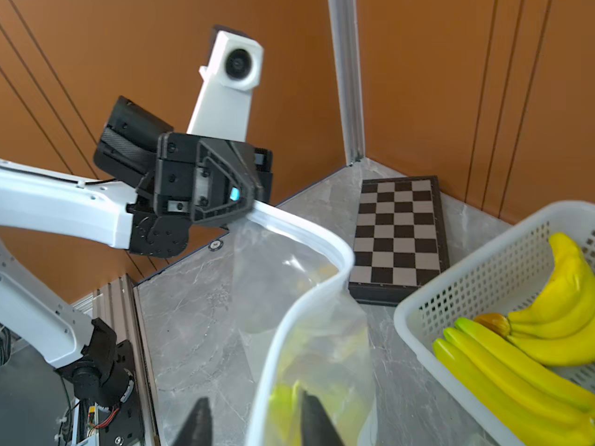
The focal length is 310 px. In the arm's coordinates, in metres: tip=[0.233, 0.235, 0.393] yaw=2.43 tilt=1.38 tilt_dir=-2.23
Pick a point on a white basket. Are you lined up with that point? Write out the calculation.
White basket: at (449, 281)
Spot straight below the gripper: (259, 413)
Offset right in the picture ≈ 0.197 m
Offset up in the picture ≈ 0.264 m
Picture right, in the arm's axes = (cos(yaw), sin(yaw)) = (cos(2.43), sin(2.43)) = (-0.757, 0.653)
Picture up, in the arm's axes = (-sin(yaw), cos(yaw)) = (-0.653, -0.757)
Move = offset right * picture right + offset up * picture up = 0.197 * (-0.757, 0.653) + 0.264 * (-0.653, -0.757) = (-0.322, -0.071) m
Target = tip + move = (0.233, 0.235) + (-0.322, -0.071) = (-0.089, 0.164) m
Distance to move = sqrt((-0.322)^2 + (-0.071)^2) = 0.330 m
Lined up (within 0.02 m)? 0.330 >= 0.02, so no
